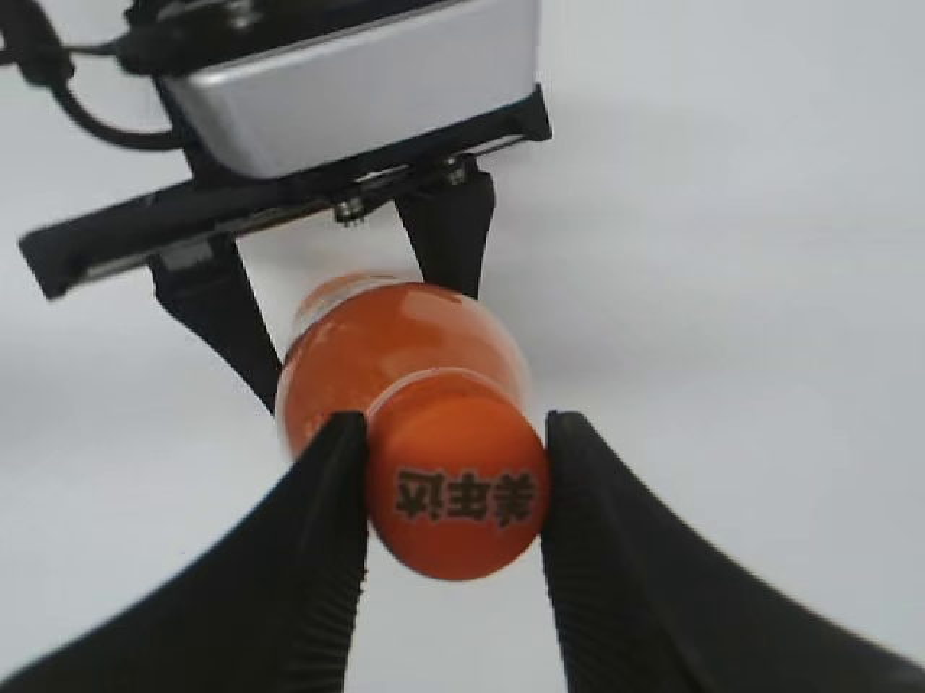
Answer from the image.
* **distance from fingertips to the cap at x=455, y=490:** 16 mm
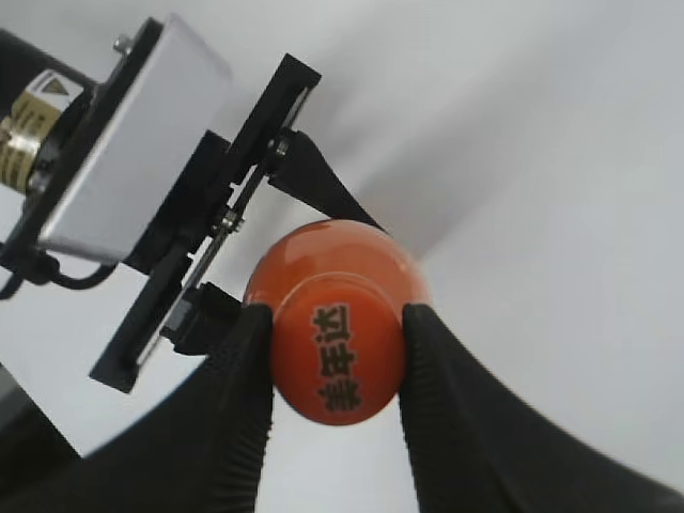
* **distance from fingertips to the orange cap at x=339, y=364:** 17 mm
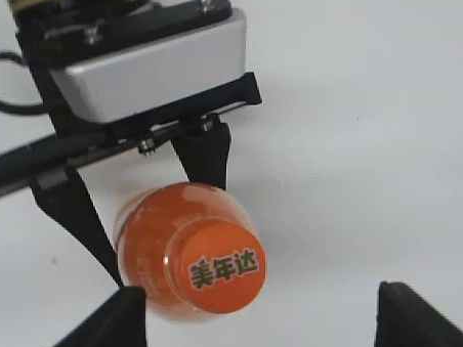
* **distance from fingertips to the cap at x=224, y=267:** 42 mm
